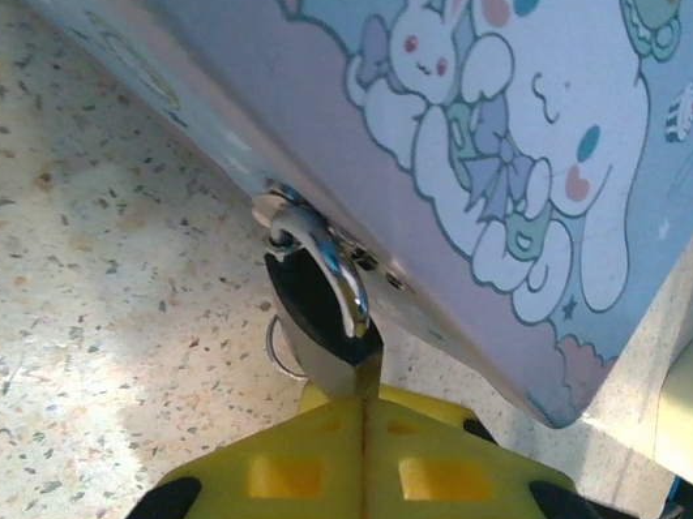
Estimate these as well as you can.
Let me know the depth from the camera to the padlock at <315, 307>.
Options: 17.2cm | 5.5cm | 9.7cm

9.7cm

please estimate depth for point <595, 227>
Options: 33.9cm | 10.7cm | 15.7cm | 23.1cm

10.7cm

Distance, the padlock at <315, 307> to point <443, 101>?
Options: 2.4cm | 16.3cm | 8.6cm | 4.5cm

4.5cm

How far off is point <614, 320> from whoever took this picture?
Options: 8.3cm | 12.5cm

12.5cm

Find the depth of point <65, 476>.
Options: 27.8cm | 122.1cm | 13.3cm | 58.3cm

13.3cm

